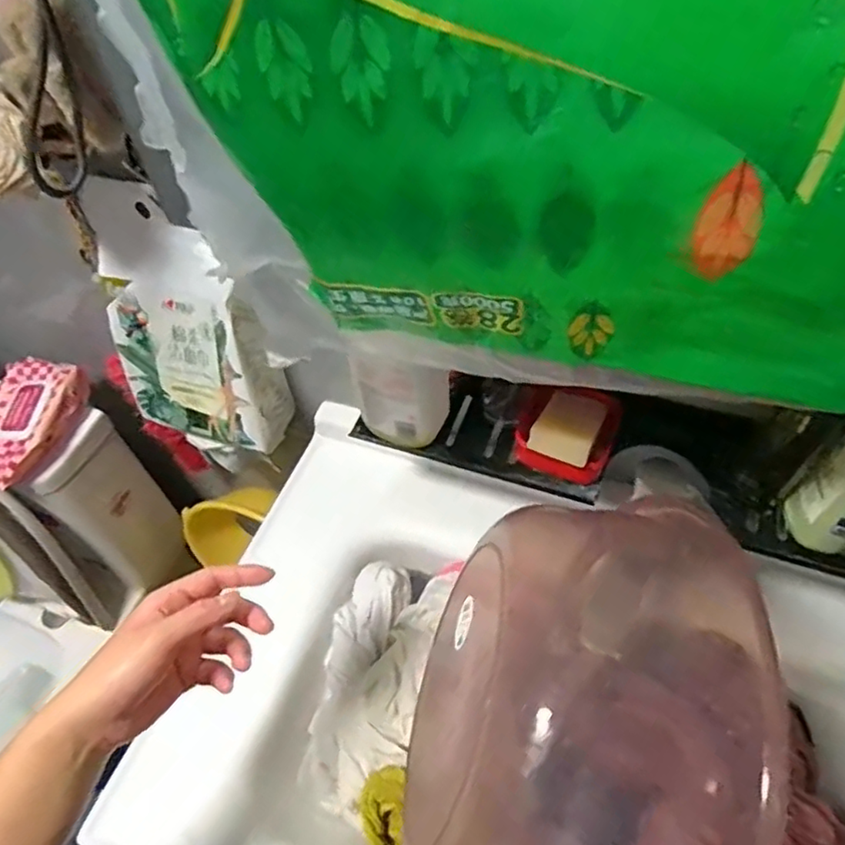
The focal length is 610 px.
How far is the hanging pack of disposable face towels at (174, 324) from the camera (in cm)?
73.1
